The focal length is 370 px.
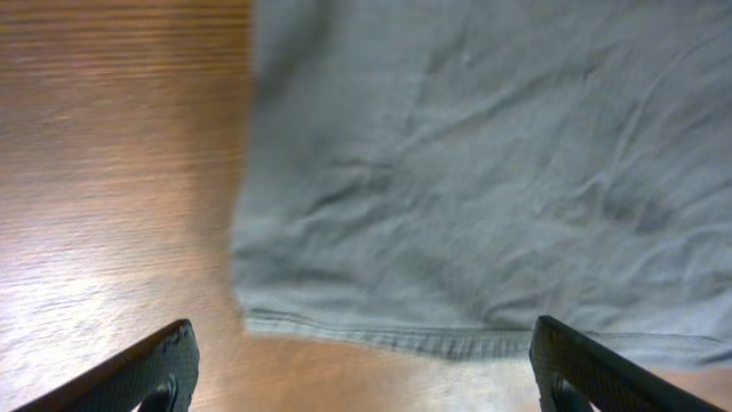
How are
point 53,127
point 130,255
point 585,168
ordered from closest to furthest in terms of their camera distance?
point 53,127, point 130,255, point 585,168

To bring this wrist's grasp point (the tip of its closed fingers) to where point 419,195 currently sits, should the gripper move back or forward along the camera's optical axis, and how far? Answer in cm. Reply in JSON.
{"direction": "forward", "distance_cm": 5.3}

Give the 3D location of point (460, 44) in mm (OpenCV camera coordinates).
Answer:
(32, -56, 128)

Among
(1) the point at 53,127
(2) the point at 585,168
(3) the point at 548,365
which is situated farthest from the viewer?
(2) the point at 585,168

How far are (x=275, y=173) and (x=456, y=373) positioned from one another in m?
0.141

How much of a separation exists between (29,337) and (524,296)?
20.9 cm

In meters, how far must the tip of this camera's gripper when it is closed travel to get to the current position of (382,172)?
0.066

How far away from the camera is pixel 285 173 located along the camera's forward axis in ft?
0.441

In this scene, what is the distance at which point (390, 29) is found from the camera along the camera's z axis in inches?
4.79

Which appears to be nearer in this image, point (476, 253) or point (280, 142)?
point (280, 142)

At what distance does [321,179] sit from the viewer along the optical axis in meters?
0.138

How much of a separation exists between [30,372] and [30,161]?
0.293 feet

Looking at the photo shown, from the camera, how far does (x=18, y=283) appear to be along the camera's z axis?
0.431ft

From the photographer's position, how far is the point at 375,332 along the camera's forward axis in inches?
6.72

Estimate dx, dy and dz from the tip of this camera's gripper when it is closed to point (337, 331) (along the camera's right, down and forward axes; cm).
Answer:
(-1.2, 2.2, 7.2)

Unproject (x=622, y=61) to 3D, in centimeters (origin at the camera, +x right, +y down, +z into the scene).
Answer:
(9.9, -5.6, 14.2)

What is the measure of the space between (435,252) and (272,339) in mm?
80

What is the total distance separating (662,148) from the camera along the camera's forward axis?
161mm

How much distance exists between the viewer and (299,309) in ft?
0.521

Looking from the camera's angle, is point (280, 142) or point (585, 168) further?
point (585, 168)

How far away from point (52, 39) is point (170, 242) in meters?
0.071

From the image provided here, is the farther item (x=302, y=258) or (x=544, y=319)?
(x=302, y=258)

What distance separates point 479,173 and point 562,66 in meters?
0.049

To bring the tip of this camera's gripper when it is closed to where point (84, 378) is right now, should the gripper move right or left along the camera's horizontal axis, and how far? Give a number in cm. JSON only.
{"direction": "left", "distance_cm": 4.9}

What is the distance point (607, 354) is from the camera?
0.071m

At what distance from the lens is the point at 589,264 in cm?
18.0

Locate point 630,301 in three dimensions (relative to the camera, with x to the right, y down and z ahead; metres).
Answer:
(0.141, 0.051, 0.197)
